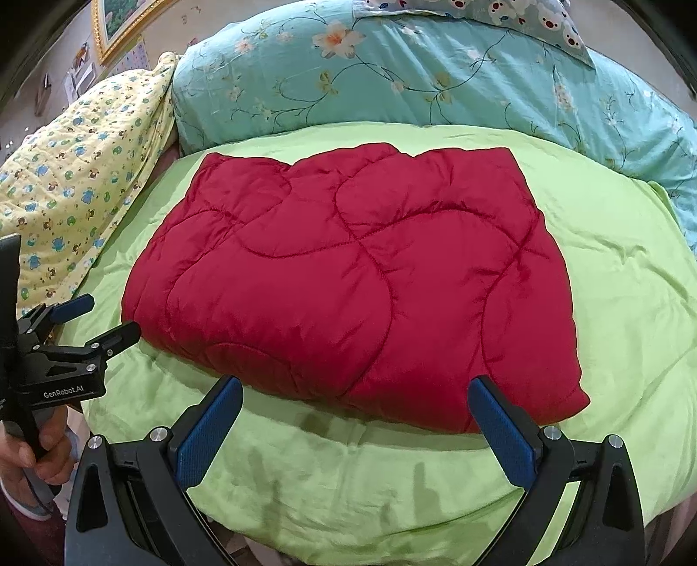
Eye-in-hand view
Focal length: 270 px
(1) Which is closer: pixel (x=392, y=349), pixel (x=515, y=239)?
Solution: pixel (x=392, y=349)
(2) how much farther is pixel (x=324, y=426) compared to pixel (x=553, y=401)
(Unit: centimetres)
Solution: 9.2 centimetres
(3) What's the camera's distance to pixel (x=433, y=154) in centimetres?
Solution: 26.4 centimetres
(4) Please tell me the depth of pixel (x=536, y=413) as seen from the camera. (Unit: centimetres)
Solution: 13.2 centimetres
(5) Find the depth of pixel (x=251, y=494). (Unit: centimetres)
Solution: 18.2 centimetres
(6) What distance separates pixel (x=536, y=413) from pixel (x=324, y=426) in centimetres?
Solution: 17.2 centimetres
